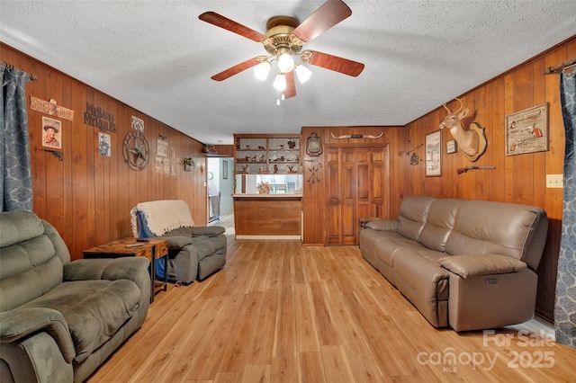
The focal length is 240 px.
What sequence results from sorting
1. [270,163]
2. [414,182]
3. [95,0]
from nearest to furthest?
[95,0], [414,182], [270,163]

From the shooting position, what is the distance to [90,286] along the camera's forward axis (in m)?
1.85

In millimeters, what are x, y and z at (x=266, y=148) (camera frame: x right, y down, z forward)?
(-498, -1006, 5582)

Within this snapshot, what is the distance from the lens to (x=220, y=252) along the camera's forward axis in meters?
3.50

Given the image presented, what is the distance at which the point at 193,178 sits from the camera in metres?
5.87

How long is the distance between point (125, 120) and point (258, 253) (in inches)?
117

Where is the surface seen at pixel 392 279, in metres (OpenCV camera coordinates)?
(1.25, 1.05, 2.83)

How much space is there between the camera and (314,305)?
2473 mm

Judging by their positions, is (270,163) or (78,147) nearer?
(78,147)

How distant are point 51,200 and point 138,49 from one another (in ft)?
5.63

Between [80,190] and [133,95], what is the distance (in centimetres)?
134

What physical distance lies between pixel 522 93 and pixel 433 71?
0.89 metres

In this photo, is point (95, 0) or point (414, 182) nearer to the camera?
point (95, 0)

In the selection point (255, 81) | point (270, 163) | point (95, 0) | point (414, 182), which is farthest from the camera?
point (270, 163)

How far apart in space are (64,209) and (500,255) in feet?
13.7

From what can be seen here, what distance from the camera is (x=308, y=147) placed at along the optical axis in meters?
4.82

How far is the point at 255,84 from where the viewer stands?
2.75m

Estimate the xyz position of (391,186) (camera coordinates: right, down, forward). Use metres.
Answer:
(2.09, -0.10, 4.80)

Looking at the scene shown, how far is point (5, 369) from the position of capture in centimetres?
118

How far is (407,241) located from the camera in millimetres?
3301

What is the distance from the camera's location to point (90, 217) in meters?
2.80

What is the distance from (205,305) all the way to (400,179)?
164 inches
